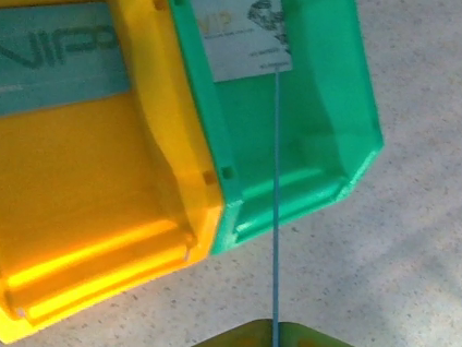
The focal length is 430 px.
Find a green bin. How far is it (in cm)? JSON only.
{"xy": [330, 129], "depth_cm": 30.7}
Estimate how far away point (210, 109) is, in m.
0.22
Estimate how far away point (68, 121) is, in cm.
25.1
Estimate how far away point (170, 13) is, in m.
0.21
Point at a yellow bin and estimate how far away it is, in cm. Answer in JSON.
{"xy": [57, 208], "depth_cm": 25.2}
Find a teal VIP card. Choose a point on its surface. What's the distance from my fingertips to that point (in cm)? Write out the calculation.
Where the fingertips would meet: at (274, 345), depth ≈ 9.3 cm
Teal VIP card: at (3, 61), depth ≈ 22.6 cm
Ahead = object depth − fingertip depth = 22.6 − 9.3 = 13.3 cm
Right of the fingertips ≈ -14.4 cm
Down from the fingertips ≈ -10.3 cm
Distance = √(ahead² + right² + down²) = √(13.3² + (-14.4)² + (-10.3)²) = 22.1 cm
